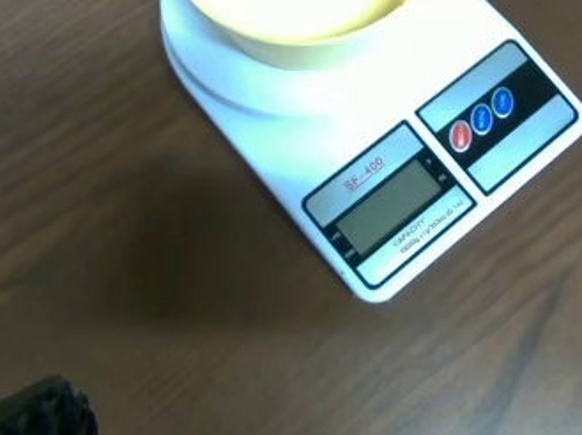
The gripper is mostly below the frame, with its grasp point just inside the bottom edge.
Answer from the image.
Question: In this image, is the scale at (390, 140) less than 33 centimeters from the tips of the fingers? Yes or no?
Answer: yes

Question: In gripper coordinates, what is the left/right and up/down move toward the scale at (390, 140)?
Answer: 1.4 centimeters right / 2.2 centimeters down

